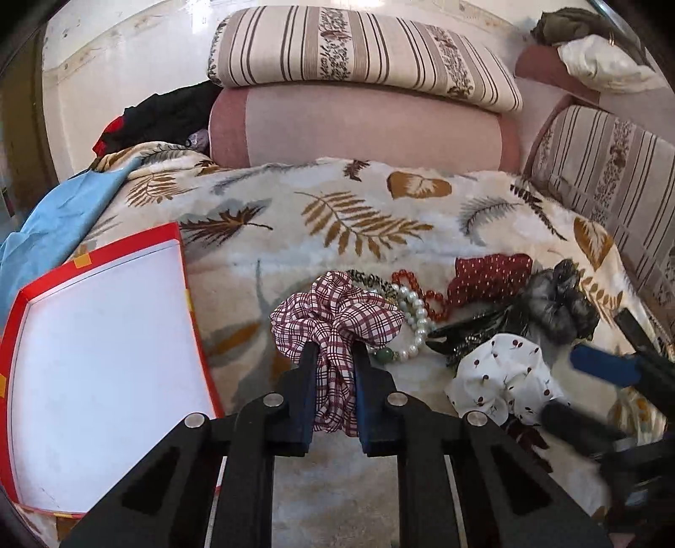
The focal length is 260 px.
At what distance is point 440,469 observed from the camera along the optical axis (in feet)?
0.158

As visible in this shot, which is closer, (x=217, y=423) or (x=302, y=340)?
(x=217, y=423)

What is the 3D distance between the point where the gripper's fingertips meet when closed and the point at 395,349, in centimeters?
7.3

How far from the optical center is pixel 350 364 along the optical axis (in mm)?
99

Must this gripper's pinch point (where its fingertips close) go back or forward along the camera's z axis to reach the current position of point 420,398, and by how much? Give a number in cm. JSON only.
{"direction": "forward", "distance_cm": 2.7}

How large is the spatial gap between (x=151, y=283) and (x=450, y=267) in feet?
0.995

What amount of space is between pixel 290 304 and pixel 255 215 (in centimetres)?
21.7

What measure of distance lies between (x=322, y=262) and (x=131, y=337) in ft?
0.619

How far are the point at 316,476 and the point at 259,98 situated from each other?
610mm

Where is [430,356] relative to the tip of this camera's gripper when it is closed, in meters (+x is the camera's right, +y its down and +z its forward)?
(0.072, 0.022, 0.052)

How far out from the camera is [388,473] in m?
0.118

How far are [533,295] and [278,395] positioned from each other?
0.256 m

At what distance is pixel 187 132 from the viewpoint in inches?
19.17

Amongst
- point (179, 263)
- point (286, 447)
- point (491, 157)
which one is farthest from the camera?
point (491, 157)

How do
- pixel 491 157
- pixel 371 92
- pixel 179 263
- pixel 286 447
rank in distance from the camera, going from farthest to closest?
pixel 491 157, pixel 371 92, pixel 179 263, pixel 286 447

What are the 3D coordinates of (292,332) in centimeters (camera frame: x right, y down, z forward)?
(-2.1, 2.4, 12.0)

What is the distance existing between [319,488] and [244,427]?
0.086 metres

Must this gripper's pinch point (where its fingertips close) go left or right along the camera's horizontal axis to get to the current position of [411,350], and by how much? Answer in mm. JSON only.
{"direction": "right", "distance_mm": 57}

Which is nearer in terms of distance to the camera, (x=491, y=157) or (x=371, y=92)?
(x=371, y=92)

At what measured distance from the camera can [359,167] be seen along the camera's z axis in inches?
18.55

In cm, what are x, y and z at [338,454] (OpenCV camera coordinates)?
(0.1, 10.1, 12.7)

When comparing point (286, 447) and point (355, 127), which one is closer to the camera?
point (286, 447)

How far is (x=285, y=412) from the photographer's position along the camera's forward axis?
0.246ft

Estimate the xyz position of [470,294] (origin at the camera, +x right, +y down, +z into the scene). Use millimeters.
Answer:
(113, 10, 198)

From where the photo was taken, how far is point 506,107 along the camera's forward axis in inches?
16.73

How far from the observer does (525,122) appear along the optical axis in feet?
1.646

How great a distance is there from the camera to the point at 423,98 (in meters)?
0.450
